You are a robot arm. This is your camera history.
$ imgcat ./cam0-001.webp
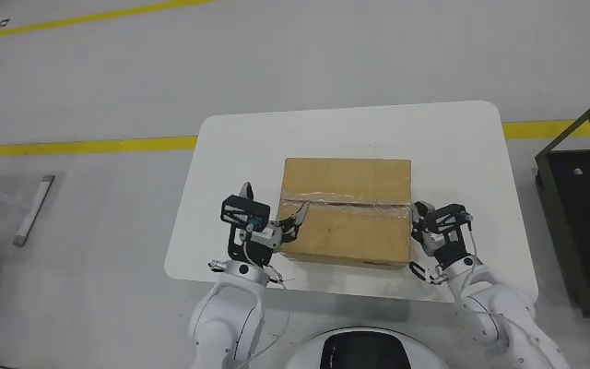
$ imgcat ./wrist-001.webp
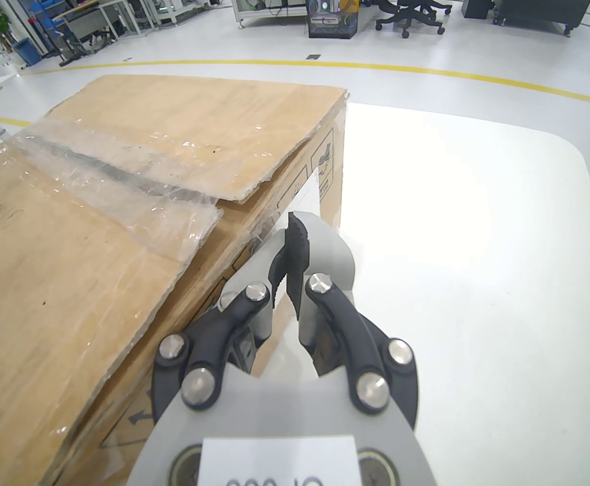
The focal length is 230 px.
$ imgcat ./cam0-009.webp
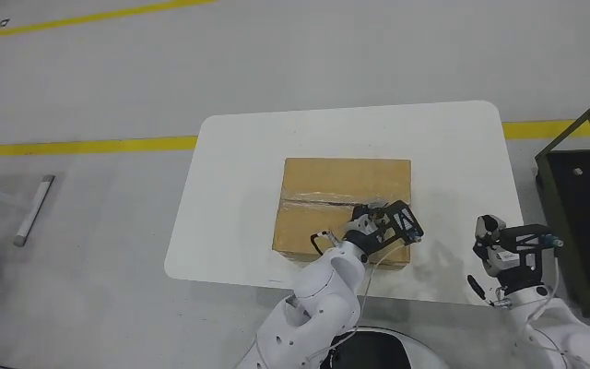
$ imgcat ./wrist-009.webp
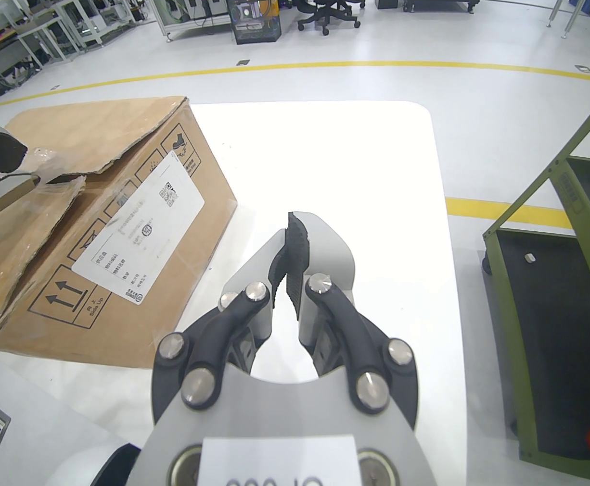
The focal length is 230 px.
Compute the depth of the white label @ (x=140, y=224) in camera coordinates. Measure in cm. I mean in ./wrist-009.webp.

19.7

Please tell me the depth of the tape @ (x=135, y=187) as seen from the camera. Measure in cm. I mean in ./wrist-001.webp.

12.0

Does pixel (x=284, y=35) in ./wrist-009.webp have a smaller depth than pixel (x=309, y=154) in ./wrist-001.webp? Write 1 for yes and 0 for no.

0

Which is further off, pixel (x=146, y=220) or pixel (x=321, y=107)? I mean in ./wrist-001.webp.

pixel (x=321, y=107)

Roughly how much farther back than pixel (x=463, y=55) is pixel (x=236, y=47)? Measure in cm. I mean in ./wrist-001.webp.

68.6

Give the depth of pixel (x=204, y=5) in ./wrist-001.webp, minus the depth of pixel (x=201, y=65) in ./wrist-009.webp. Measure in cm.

150.9

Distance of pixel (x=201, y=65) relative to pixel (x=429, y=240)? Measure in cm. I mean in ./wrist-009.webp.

284.6

